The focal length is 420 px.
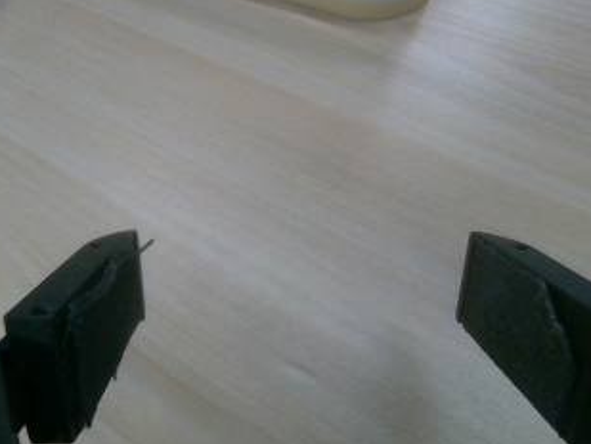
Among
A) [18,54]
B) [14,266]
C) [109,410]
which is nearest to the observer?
[109,410]

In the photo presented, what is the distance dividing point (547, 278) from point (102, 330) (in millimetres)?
79

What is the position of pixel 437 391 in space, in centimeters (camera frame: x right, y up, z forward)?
(4.0, -4.8, 12.1)

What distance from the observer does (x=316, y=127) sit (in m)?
0.17

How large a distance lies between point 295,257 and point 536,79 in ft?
0.43

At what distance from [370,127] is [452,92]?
40 mm

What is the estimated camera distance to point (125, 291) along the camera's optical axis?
8.2 centimetres

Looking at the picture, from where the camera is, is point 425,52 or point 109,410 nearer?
point 109,410

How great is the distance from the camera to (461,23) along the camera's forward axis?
0.20 m

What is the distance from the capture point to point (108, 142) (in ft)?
0.54

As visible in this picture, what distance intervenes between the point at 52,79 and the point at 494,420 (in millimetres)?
214

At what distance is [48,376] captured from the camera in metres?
0.06

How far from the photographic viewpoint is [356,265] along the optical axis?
0.457 feet

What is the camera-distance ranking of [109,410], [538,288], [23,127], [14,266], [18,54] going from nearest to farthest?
1. [538,288]
2. [109,410]
3. [14,266]
4. [23,127]
5. [18,54]

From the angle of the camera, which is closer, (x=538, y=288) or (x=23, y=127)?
(x=538, y=288)

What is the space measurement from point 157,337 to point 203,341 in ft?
0.05

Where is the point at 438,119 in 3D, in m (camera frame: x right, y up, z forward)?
(0.057, 0.041, 0.171)

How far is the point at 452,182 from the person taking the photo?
15.6cm

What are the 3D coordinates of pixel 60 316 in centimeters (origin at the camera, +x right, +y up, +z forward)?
(-3.6, -1.4, 6.1)

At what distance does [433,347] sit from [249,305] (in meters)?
0.06

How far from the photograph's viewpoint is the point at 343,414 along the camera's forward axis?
0.12 meters

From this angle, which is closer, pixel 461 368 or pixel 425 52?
pixel 461 368

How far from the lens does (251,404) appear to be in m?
0.12
